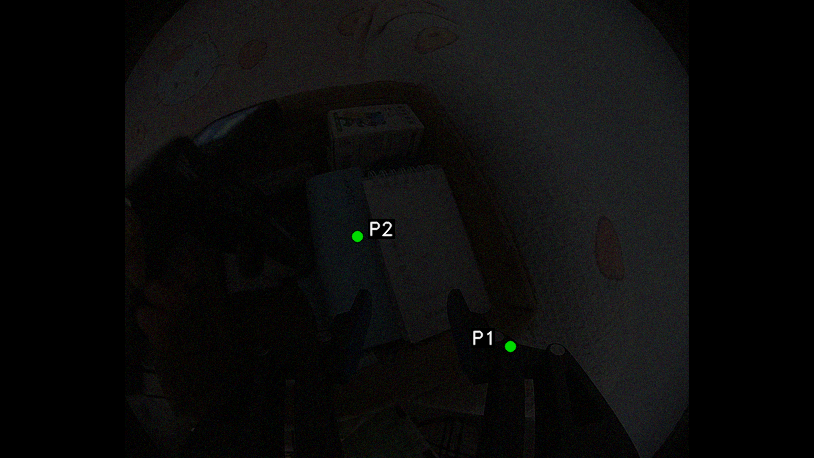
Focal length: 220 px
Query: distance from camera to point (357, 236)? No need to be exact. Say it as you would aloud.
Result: seven inches
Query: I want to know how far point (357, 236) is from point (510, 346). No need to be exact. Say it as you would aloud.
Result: six inches
